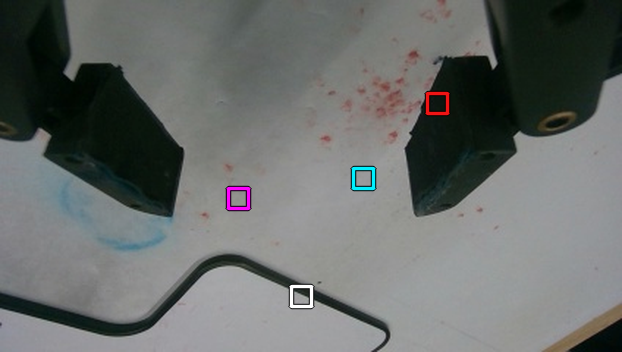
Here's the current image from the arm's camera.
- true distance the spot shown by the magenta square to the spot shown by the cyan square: 6.2 cm
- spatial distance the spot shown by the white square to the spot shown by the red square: 14.8 cm
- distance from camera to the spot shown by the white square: 19.4 cm
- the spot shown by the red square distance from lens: 8.7 cm
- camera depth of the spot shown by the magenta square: 15.2 cm
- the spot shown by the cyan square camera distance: 16.0 cm
